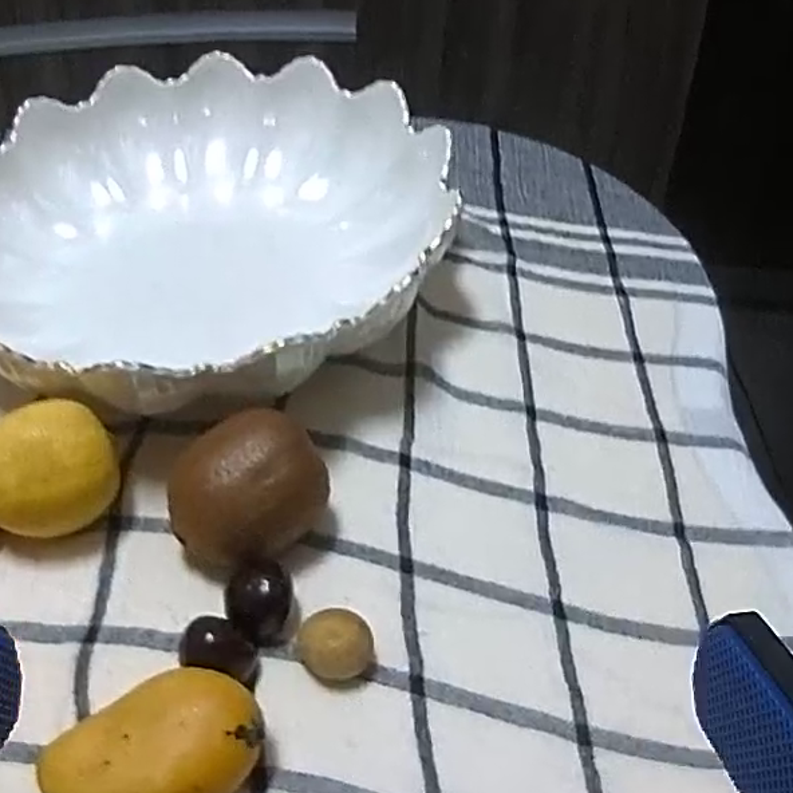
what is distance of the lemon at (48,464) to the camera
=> 11.8 inches.
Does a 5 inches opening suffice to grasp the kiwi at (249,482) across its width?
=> Yes.
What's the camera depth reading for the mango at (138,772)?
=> 8.9 inches.
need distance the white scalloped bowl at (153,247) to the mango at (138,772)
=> 12.3 inches.
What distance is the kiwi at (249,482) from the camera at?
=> 11.8 inches.
